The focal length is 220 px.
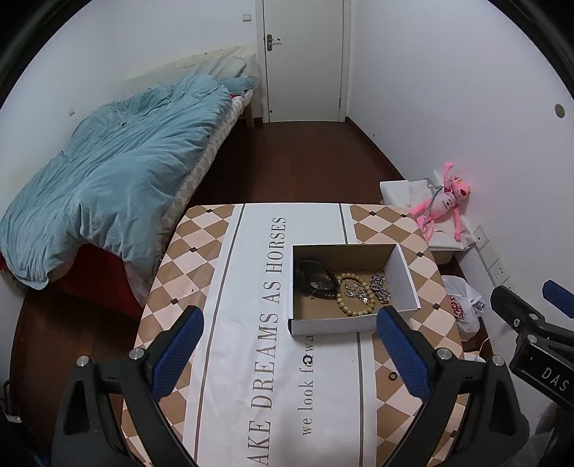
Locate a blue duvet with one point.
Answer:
(108, 186)

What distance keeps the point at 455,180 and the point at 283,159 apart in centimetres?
121.9

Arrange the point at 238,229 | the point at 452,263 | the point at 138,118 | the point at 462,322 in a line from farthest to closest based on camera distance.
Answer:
the point at 138,118, the point at 452,263, the point at 462,322, the point at 238,229

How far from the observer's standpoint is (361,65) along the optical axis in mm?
1474

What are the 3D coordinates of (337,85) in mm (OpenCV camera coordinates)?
(520, -1725, 1900)

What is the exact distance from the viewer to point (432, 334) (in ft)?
0.963

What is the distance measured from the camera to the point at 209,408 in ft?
0.763

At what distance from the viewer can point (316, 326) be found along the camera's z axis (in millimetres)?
277

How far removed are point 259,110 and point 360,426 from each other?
102.90 inches

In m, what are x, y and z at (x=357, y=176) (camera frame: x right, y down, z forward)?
(0.480, -0.472, 1.439)

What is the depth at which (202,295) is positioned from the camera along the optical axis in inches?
14.11

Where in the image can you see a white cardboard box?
[405,278]

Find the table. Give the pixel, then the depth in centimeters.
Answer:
(201,251), 42.4 centimeters

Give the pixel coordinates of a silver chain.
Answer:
(380,287)

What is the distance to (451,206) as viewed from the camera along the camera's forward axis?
75.9 centimetres

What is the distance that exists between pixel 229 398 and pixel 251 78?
2.258m

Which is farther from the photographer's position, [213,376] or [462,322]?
[462,322]

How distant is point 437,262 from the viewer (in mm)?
813

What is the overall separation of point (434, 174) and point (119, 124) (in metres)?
2.200

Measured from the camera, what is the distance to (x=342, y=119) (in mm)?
2225

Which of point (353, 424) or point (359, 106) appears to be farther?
point (359, 106)

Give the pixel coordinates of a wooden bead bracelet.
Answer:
[352,313]
